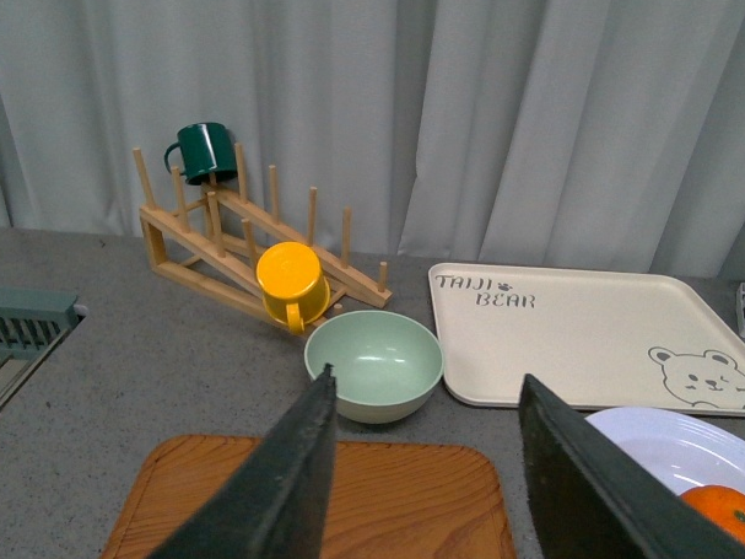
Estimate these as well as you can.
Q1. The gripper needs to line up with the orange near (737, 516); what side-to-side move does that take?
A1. 247 millimeters to the right

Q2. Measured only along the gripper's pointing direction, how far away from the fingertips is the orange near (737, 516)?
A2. ~143 millimeters

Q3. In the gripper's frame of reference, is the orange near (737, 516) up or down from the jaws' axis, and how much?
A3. 241 millimeters down

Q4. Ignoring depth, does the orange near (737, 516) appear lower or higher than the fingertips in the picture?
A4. lower

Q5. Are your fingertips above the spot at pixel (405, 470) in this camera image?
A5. yes

